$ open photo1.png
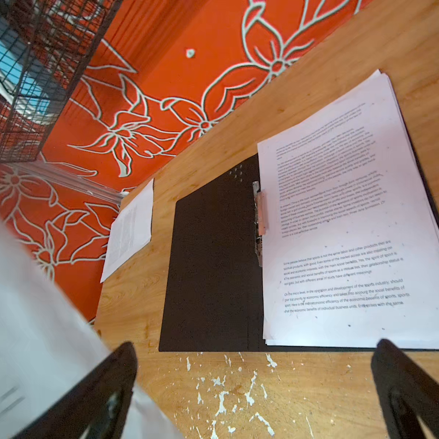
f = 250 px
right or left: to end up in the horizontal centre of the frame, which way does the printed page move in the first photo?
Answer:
left
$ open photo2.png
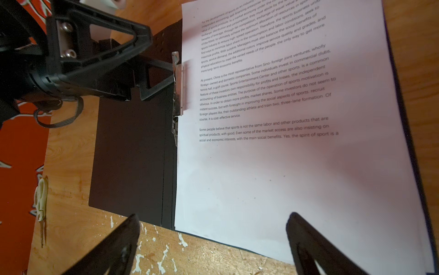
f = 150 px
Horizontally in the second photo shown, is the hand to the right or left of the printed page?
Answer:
left
